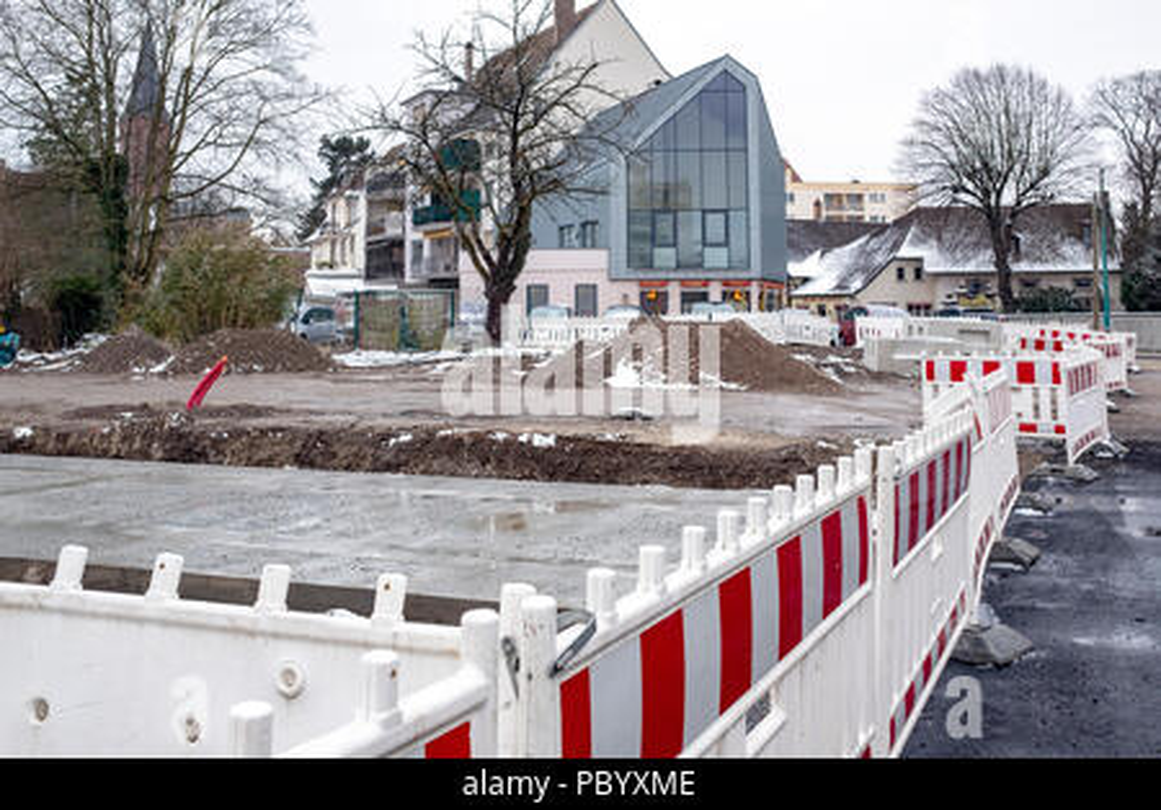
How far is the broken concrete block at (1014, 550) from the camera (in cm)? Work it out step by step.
Edges: (992, 548), (1040, 555)
True size ≈ 34.4 cm
Apparent size = √((1040 − 992)² + (555 − 548)²) = 49 px
Focal length ≈ 1120 px
Depth = focal length × true size / apparent size = 1120 × 34.4 / 49 = 786.3 cm
